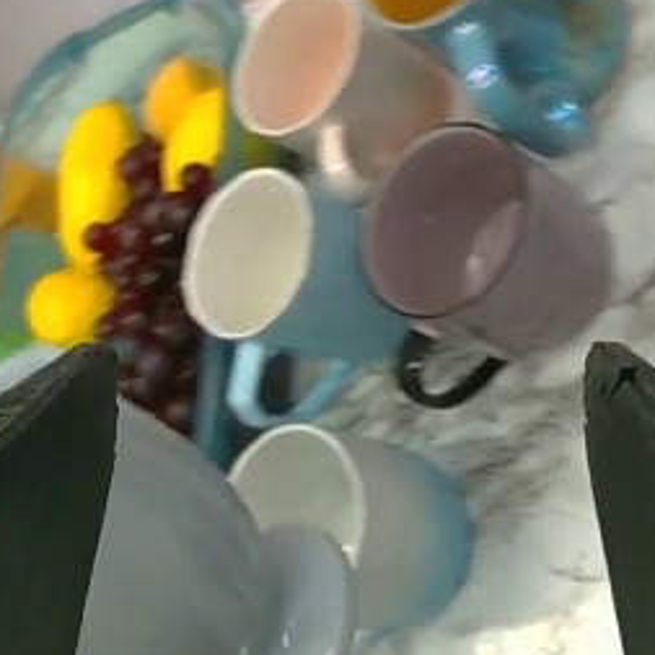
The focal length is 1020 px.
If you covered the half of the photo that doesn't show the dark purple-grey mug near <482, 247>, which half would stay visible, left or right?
right
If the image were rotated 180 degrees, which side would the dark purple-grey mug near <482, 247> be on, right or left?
left
